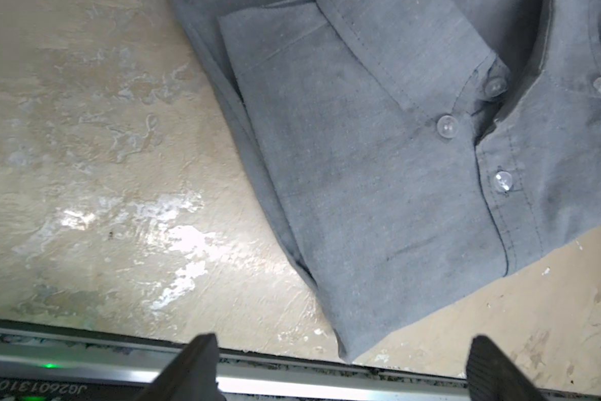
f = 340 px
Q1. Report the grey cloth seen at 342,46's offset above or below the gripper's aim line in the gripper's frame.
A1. 2.3 inches up

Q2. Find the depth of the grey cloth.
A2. 6.8 inches

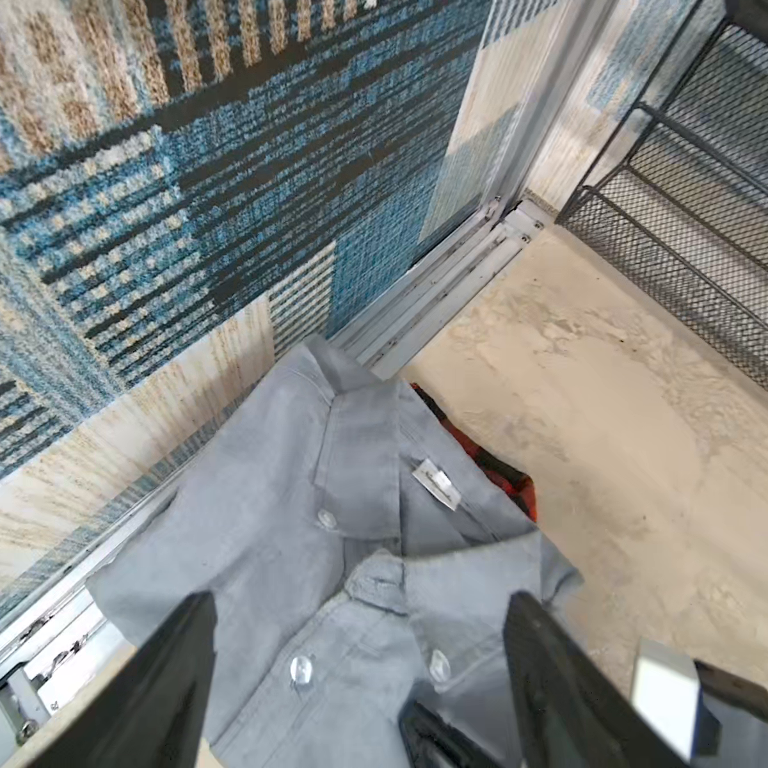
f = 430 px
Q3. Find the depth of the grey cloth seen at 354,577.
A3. 8.9 inches

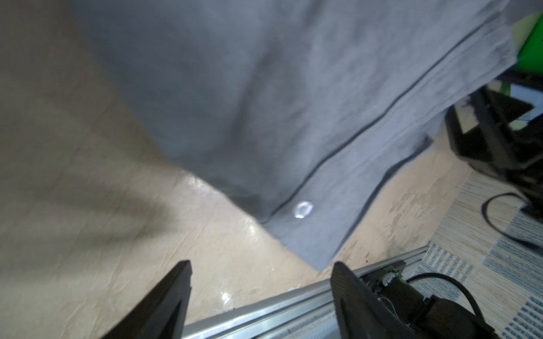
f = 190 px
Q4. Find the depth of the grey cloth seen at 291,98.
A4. 3.6 inches

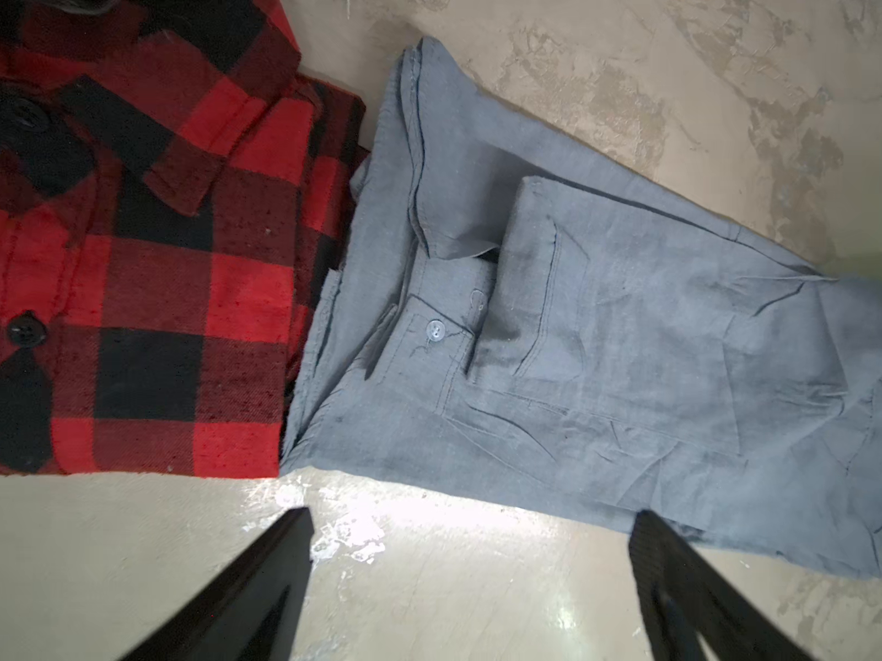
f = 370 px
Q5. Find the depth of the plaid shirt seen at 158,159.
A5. 6.2 inches

